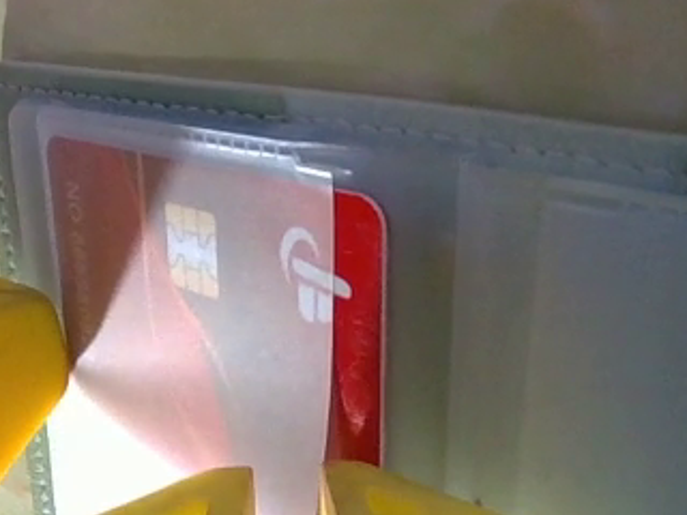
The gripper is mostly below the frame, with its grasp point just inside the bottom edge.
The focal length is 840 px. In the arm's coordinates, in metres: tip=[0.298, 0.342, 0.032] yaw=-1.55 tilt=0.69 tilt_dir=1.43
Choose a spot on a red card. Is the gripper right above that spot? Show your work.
Red card: at (357, 307)
Where the gripper would land: (348, 451)
Gap right in the image ≈ 0.000 m
Gap up in the image ≈ 0.019 m
Image right, in the arm's axes = (cos(yaw), sin(yaw)) = (cos(-1.55), sin(-1.55)) = (0.021, -1.000)
Image up, in the arm's axes = (-sin(yaw), cos(yaw)) = (1.000, 0.021)
Move = gap right × image right + gap up × image up = 0.000 × (0.021, -1.000) + 0.019 × (1.000, 0.021) = (0.019, 0.000) m
Goal = tip + move = (0.298, 0.342) + (0.019, 0.000) = (0.317, 0.342) m
Length of the move = √(0.019² + 0.000²) = 0.019 m
Lined up (within 0.02 m)? 0.019 < 0.02, so yes
